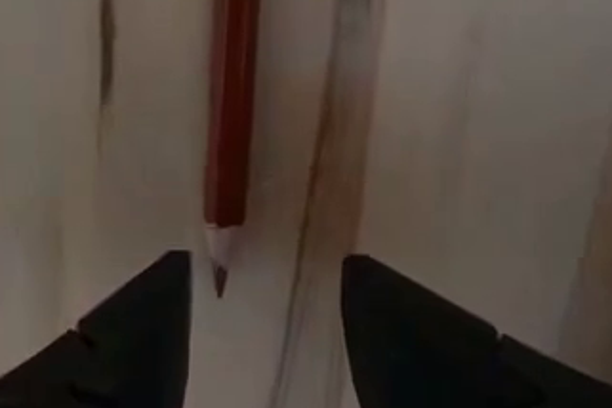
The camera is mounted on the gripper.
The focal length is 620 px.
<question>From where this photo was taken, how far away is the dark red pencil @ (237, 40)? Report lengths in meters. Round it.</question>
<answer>Approx. 0.10 m</answer>
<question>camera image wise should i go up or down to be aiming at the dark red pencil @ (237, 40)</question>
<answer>Up</answer>
